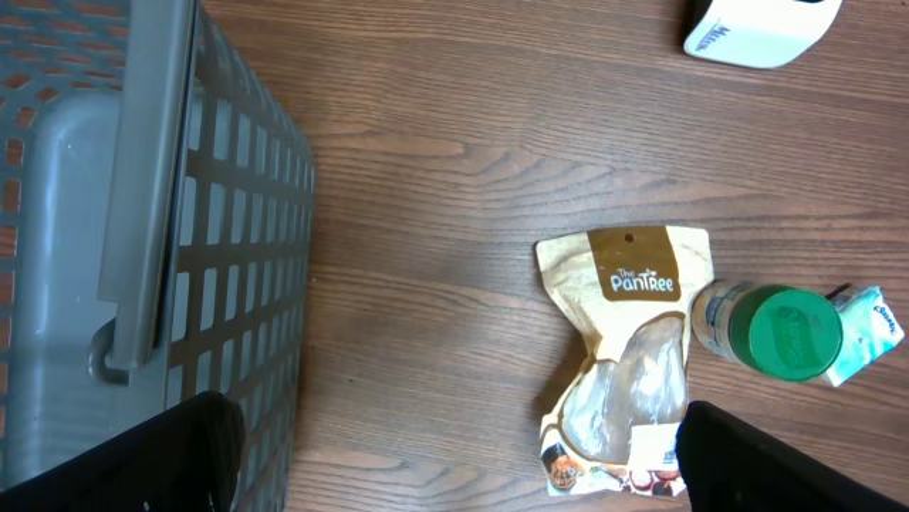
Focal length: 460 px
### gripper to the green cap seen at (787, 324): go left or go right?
right

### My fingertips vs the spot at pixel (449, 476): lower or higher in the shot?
higher

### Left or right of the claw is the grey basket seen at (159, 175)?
left

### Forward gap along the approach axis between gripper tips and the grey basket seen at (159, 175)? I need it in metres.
0.06

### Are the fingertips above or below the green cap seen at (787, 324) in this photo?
below

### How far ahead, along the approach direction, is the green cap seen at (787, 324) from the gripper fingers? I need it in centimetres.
20

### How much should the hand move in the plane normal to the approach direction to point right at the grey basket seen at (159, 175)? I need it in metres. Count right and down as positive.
(-0.09, -0.04)

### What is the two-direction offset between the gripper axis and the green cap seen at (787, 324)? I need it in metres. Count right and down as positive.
(0.23, 0.11)

